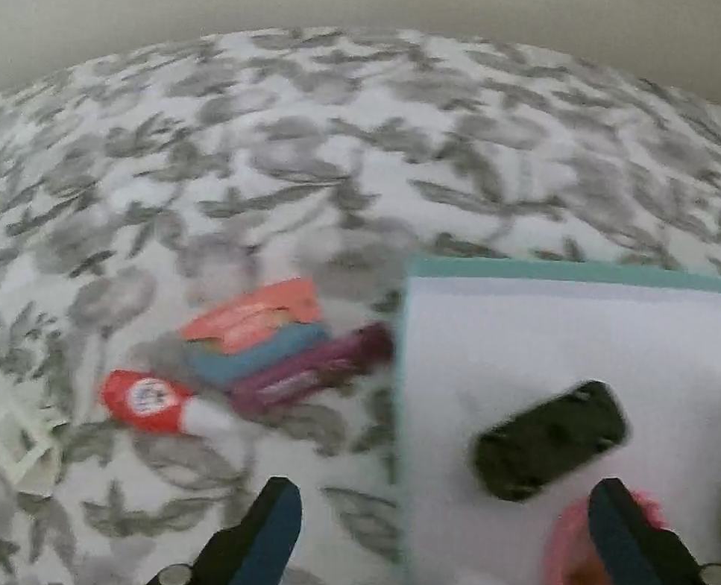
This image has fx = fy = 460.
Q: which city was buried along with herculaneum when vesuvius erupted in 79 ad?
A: pompeii
Q: Range to the purple tube at 310,371 (mm)? Digits only.
A: 217
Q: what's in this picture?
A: a gripper is over a grey and white floral cloth with a few small colourful items on it, next to a white teal-edged surface holding a dark object and something pink.
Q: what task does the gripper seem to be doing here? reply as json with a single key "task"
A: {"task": "moving small items to or from a white surface with a teal edge"}
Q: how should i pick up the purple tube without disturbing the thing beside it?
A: grip it gently and lift straight up
Q: Taking the orange-and-blue packet at 258,330 as the closer one, how much farther is the grey floral bedspread at 295,151 (mm)? Digits only.
A: 80
Q: How far into the scene is the small red-capped bottle at 153,405, counting from the camera (mm)? Digits only.
A: 206
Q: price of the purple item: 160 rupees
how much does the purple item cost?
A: 160 rupees
